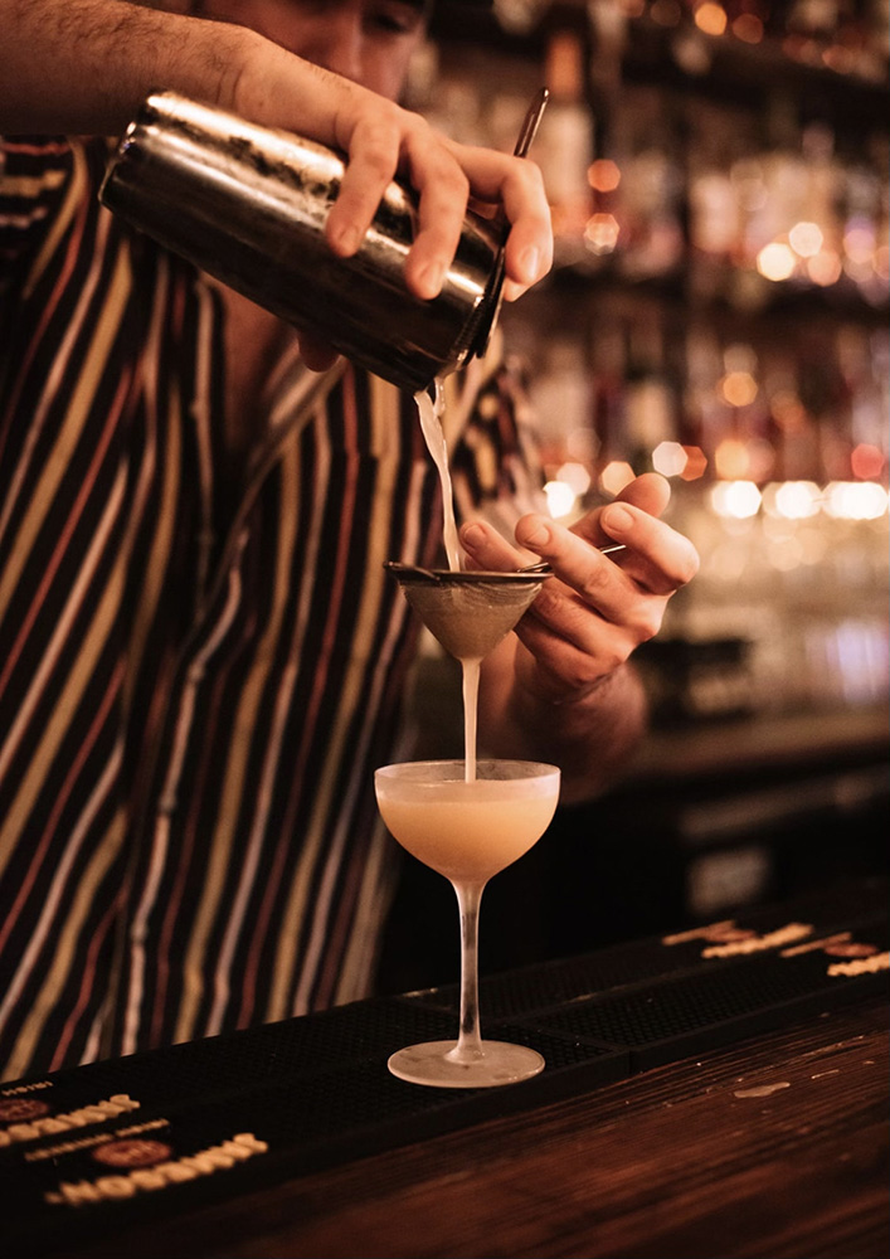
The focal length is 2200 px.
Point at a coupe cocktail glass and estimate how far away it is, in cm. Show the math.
Position in the image: (467, 864)
Endpoints: (462, 761), (465, 1085)
Apparent span = √((465 − 462)² + (1085 − 761)²) = 324 px
Physical span ≈ 14.4 cm
Depth = focal length × physical span / apparent span = 2200 × 14.4 / 324 = 97.8 cm
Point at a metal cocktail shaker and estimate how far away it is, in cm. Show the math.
Position in the image: (285, 243)
Endpoints: (122, 141), (485, 341)
Apparent span = √((485 − 122)² + (341 − 141)²) = 414 px
Physical span ≈ 18.7 cm
Depth = focal length × physical span / apparent span = 2200 × 18.7 / 414 = 99.4 cm
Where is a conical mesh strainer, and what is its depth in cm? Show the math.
Position in the image: (468, 603)
Endpoints: (408, 601), (529, 604)
Apparent span = √((529 − 408)² + (604 − 601)²) = 121 px
Physical span ≈ 5.5 cm
Depth = focal length × physical span / apparent span = 2200 × 5.5 / 121 = 100.0 cm
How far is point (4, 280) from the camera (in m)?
1.313
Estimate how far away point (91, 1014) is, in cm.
127.9
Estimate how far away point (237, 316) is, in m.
1.384
